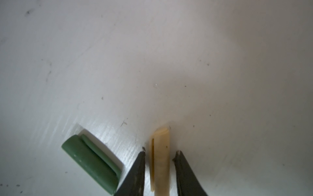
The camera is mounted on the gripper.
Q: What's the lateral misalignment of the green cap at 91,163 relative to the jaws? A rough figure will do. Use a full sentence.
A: To be in line with the green cap at 91,163, the fingertips should slide 6 centimeters left.
